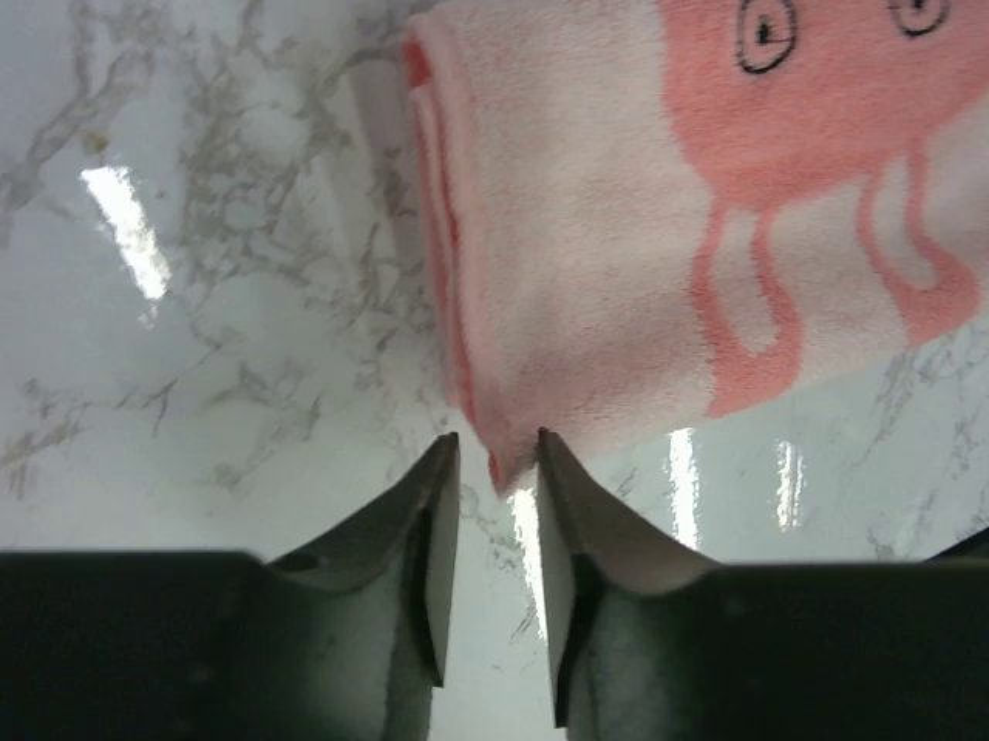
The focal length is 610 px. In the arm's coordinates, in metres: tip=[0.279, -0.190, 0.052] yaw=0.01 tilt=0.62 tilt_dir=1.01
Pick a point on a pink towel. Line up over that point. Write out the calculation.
Pink towel: at (699, 207)
Spot straight below the gripper: (480, 428)
Error right in the image ~ 0.070 m
Error up in the image ~ 0.052 m
Image right, in the arm's axes = (cos(yaw), sin(yaw)) = (cos(0.01), sin(0.01)) = (1.000, 0.010)
Image up, in the arm's axes = (-sin(yaw), cos(yaw)) = (-0.010, 1.000)
Move = error right * image right + error up * image up = 0.070 * (1.000, 0.010) + 0.052 * (-0.010, 1.000) = (0.069, 0.053) m
Goal = tip + move = (0.279, -0.190) + (0.069, 0.053) = (0.348, -0.137) m
Length of the move = sqrt(0.069**2 + 0.053**2) = 0.087 m
Lined up before the move (within 0.02 m)? 0.087 >= 0.02, so no
